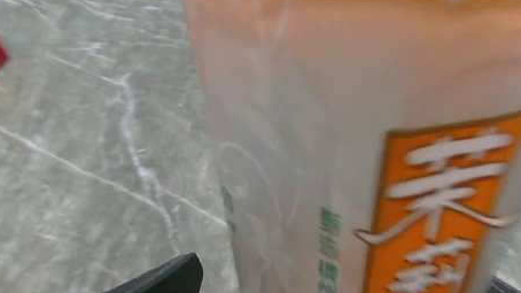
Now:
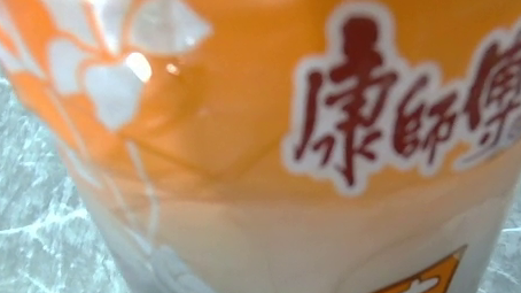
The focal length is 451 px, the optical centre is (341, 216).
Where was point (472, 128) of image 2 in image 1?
moved
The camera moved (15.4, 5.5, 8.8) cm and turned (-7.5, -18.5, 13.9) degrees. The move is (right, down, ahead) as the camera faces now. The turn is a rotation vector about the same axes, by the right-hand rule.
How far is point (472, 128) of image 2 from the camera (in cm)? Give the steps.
In image 1: it moved, so can't triangulate
Estimated depth: about 5.0 cm
